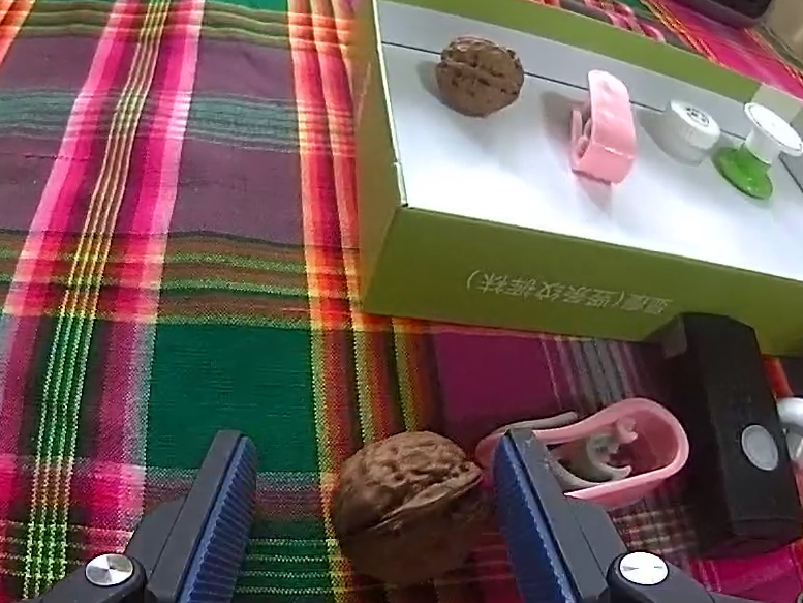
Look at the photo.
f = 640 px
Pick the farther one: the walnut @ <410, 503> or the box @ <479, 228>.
the box

